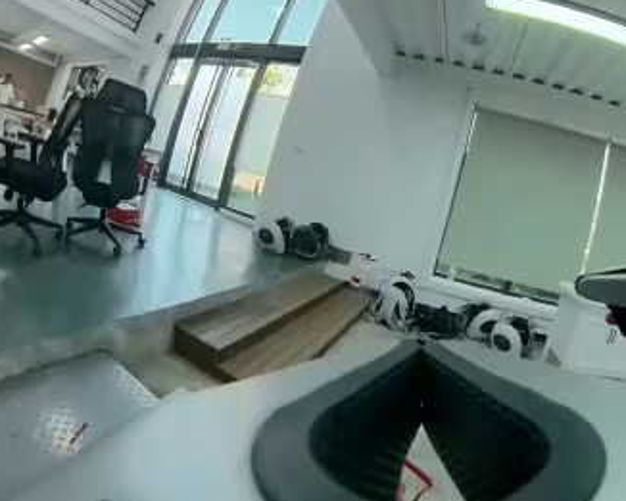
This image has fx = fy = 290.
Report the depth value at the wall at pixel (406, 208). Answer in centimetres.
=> The wall at pixel (406, 208) sits about 307.6 centimetres away.
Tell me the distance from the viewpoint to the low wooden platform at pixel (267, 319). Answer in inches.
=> Estimated at 79.3 inches.
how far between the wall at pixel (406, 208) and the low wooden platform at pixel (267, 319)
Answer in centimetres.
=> Just about 192.3 centimetres.
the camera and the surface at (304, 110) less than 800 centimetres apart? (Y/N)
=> Y
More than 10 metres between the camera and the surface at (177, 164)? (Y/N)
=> N
